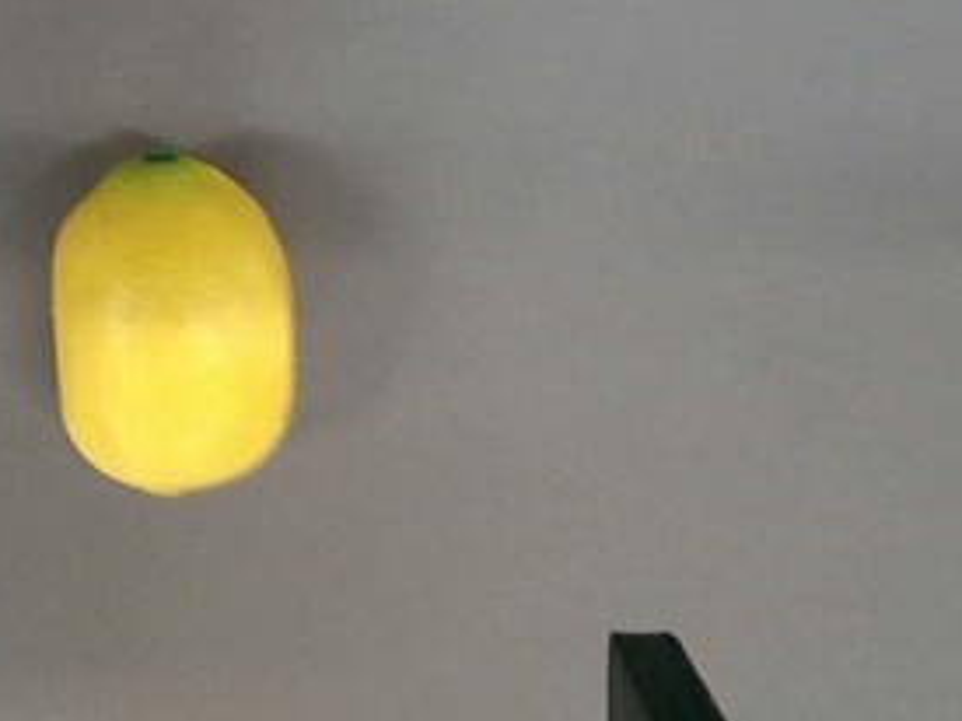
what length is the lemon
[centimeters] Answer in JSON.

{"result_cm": 8.6}

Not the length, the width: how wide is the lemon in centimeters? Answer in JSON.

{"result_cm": 5.8}

